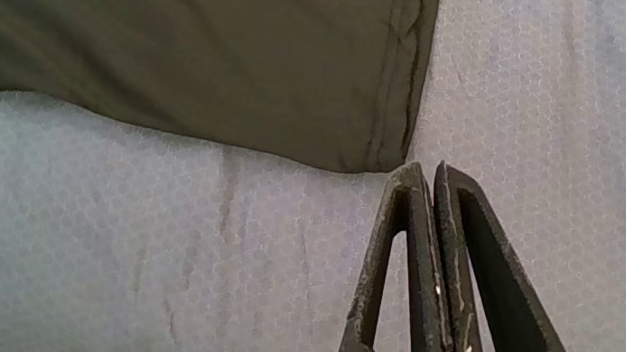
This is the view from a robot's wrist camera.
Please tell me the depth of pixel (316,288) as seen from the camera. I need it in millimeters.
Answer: Approx. 302 mm.
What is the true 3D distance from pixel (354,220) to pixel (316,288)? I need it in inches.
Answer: Approx. 1.6 in.
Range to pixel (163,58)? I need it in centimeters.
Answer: Approx. 35.7 cm.
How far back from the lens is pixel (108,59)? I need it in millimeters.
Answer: Approx. 358 mm.
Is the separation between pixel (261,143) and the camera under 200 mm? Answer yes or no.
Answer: No.
